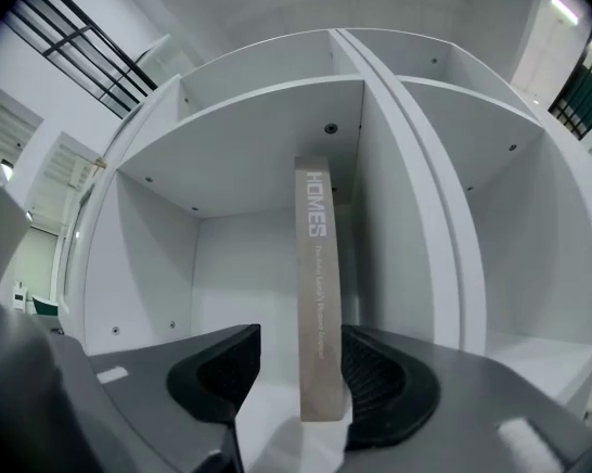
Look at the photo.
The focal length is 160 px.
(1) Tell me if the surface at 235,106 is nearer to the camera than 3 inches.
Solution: no
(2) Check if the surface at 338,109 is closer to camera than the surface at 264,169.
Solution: yes
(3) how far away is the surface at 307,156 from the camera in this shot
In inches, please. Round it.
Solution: roughly 7 inches
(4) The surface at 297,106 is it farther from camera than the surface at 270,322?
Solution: no
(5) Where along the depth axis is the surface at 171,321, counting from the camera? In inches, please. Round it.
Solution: roughly 11 inches
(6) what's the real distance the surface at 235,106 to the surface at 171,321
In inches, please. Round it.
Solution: roughly 16 inches
